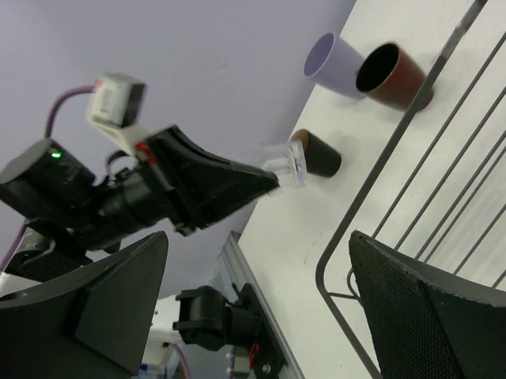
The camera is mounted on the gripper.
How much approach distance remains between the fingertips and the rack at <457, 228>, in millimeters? I'd say 94 mm.
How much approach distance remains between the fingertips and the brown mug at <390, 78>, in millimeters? I'd say 250 mm.
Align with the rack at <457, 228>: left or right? Going by the photo, right.
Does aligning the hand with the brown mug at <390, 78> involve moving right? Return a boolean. true
